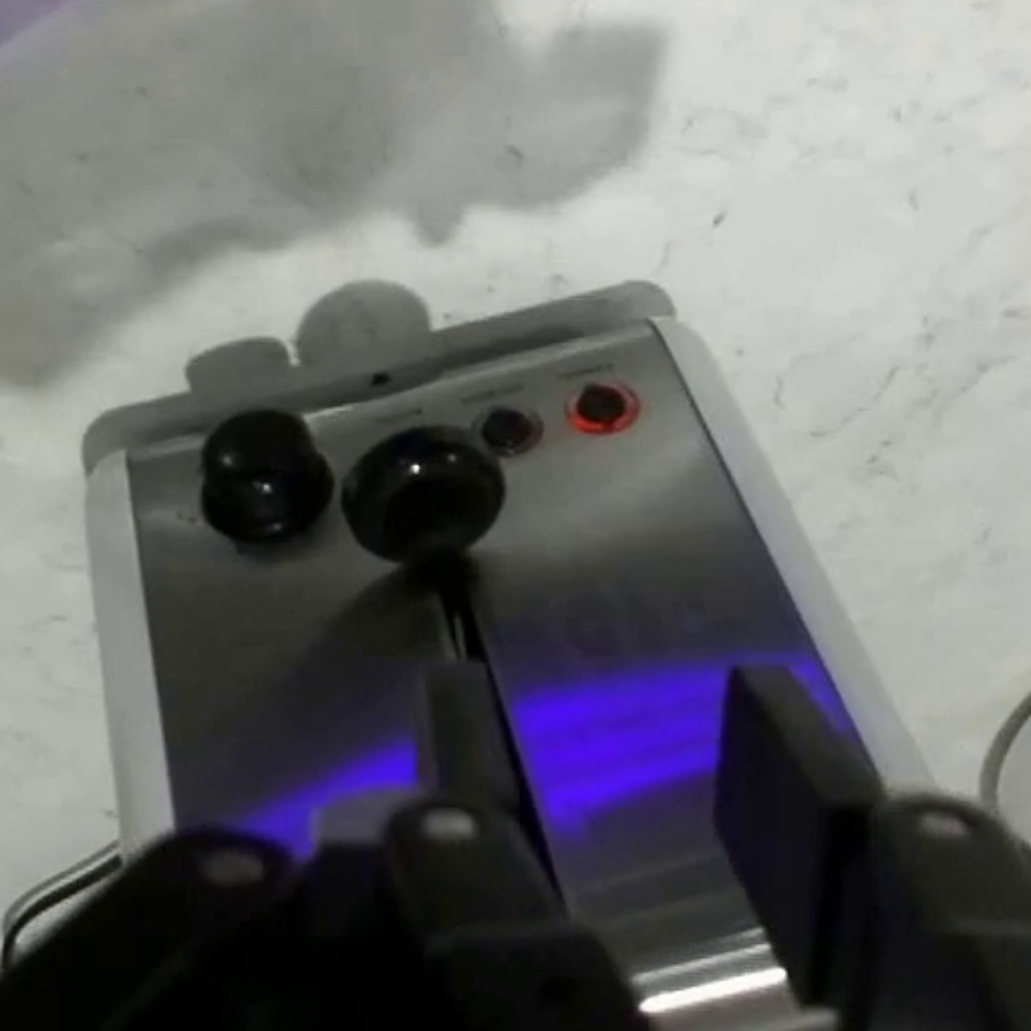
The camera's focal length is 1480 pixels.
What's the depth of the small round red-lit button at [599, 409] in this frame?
approx. 13.3 in
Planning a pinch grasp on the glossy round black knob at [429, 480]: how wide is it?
approx. 1.2 in
